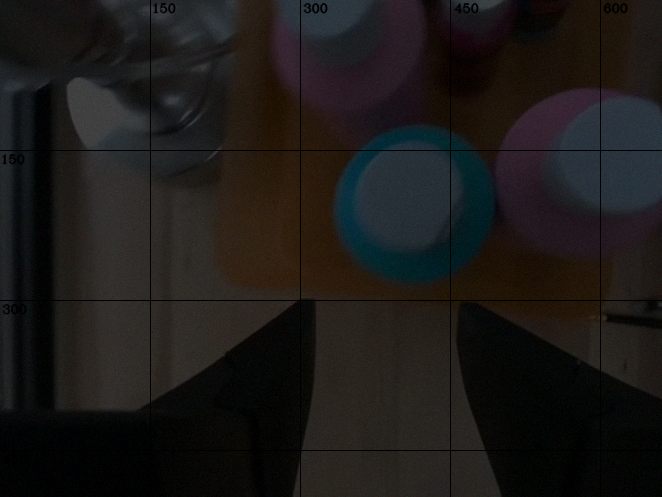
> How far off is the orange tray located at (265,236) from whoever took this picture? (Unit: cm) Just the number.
28.9
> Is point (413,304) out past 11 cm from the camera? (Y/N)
Y
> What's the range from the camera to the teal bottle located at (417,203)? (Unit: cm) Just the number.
11.0
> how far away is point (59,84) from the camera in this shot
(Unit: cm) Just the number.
33.1
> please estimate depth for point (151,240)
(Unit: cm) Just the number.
31.5
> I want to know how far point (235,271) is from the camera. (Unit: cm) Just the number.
23.5
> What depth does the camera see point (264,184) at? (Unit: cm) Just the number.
28.1
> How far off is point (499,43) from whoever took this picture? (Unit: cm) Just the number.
19.7
